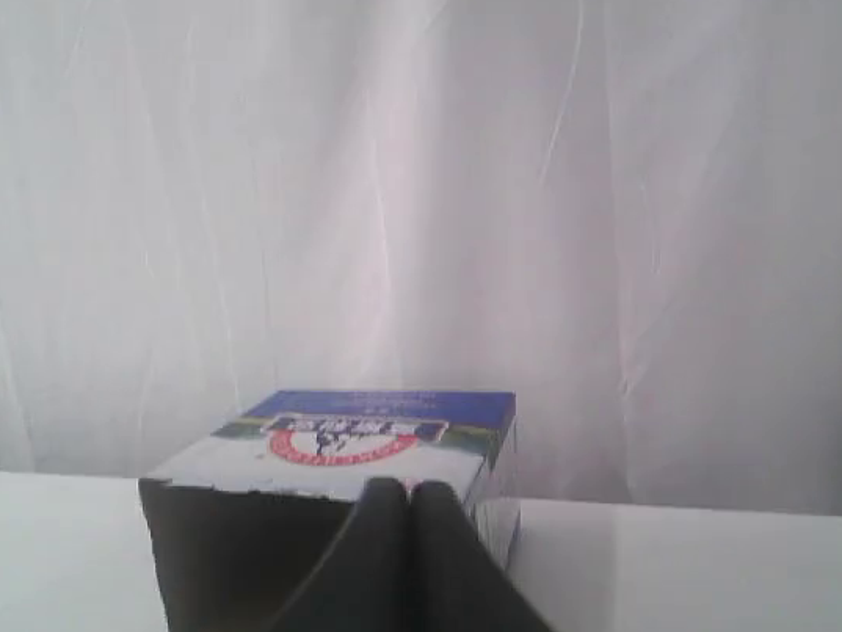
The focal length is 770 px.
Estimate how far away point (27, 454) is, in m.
1.07
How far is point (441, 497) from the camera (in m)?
0.11
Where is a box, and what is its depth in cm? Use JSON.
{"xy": [245, 510], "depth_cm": 55.4}
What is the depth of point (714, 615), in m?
0.59
